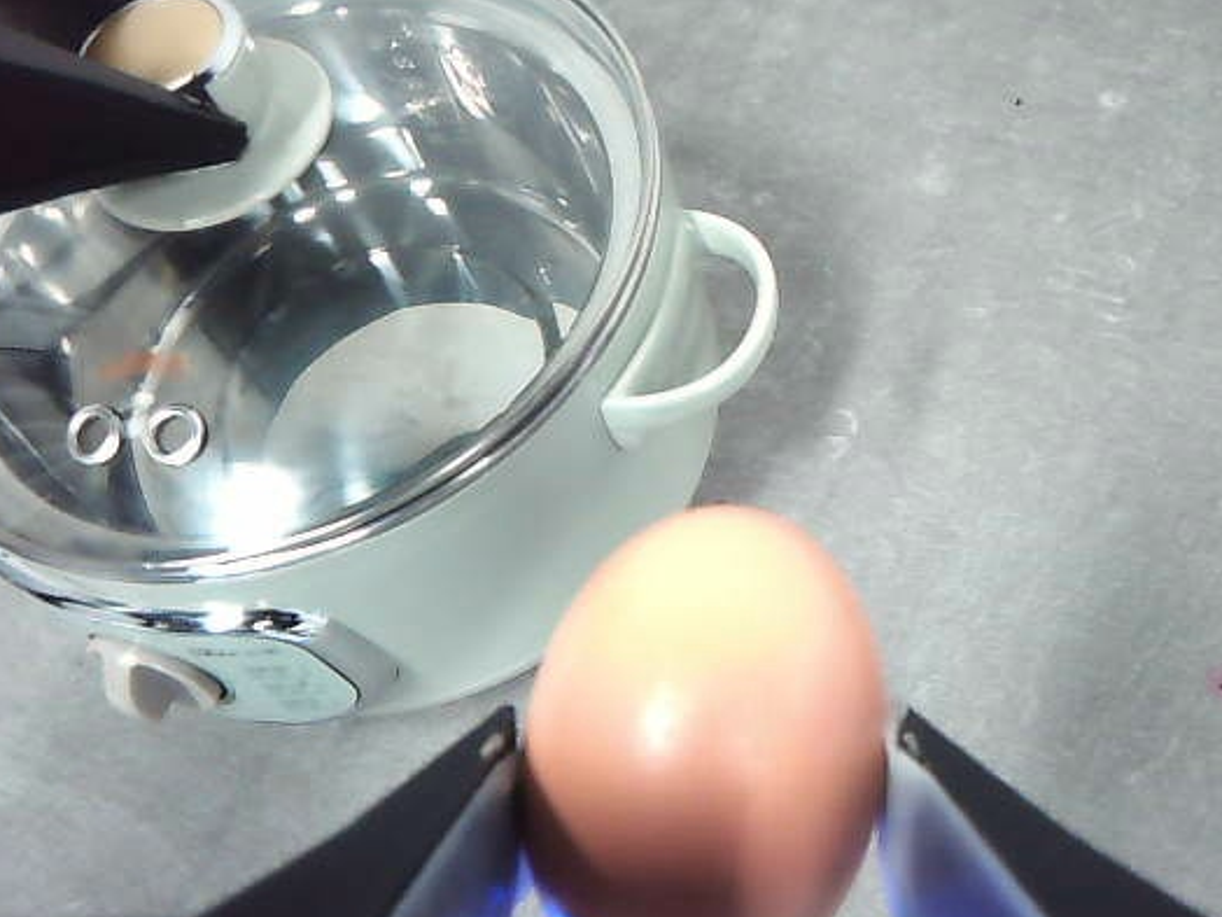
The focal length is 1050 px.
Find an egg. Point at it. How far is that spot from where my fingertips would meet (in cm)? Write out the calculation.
Where the fingertips would meet: at (700, 731), depth ≈ 13.4 cm
Egg: at (707, 729), depth ≈ 10.5 cm
Forward = object depth − fingertip depth = 10.5 − 13.4 = -2.9 cm
Right of the fingertips ≈ 0.1 cm
Down from the fingertips ≈ -0.6 cm
Straight-line distance = √(forward² + right² + down²) = √((-2.9)² + 0.1² + (-0.6)²) = 3.0 cm
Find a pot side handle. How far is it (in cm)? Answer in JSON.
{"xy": [733, 241], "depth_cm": 30.9}
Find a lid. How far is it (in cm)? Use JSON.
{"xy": [229, 367], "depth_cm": 42.3}
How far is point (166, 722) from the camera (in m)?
0.397
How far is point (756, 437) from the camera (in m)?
0.419
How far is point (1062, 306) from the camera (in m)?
0.426
